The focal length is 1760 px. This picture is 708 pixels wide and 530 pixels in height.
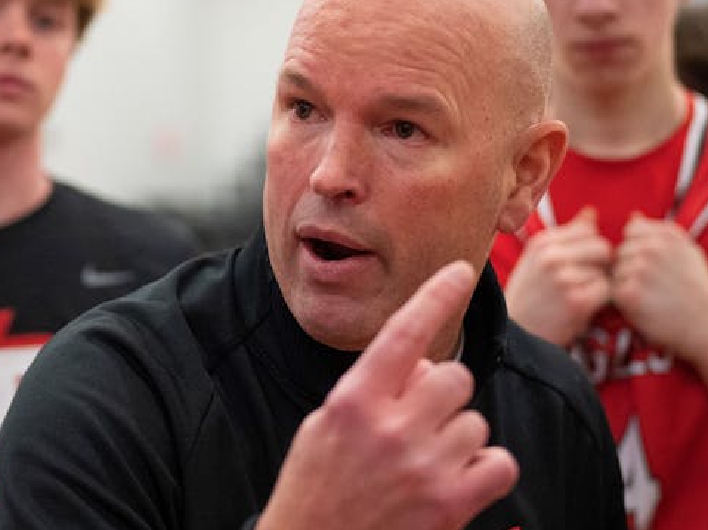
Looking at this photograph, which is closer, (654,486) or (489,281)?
(489,281)

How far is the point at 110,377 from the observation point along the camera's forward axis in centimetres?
170

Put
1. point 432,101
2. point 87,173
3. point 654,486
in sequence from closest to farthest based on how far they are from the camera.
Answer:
point 432,101
point 654,486
point 87,173

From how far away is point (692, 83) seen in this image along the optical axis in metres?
3.67

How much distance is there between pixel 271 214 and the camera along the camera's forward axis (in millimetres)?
1800

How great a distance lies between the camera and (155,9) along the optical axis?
710 inches

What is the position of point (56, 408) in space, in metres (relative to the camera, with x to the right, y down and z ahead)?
(-0.28, 0.14, 1.65)

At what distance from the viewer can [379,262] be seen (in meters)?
1.78

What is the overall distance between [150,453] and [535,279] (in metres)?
0.94

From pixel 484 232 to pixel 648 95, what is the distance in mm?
897

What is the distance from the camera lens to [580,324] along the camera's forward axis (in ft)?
8.03

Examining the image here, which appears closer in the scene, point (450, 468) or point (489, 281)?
point (450, 468)

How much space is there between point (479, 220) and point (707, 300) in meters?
0.69

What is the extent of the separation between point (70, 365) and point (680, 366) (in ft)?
3.63

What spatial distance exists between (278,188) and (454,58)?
219 mm

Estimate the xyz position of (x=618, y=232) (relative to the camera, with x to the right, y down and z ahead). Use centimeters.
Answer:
(39, -5, 264)

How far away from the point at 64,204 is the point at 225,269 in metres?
0.99

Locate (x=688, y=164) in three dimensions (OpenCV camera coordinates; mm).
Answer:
(491, -147, 2651)

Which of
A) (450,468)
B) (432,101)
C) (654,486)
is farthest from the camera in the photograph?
(654,486)

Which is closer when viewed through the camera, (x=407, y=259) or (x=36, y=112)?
(x=407, y=259)

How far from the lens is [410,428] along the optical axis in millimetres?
1330

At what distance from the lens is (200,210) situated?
15.5 metres

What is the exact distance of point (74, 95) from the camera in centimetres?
1663
